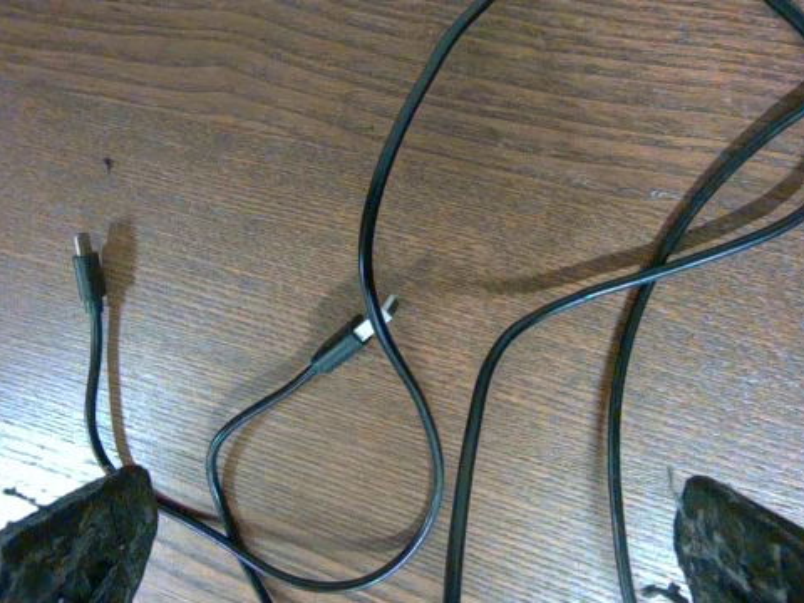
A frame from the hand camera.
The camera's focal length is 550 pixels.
The small plug at x=87, y=265 — how far ahead of the fingertips along the approach axis? I need it in cm. Round it.

10

What planar move lines the claw up with the small plug at x=87, y=265, no forward motion? I need it in cm. Round it. Use signs: + is right and up.

(-12, 0)

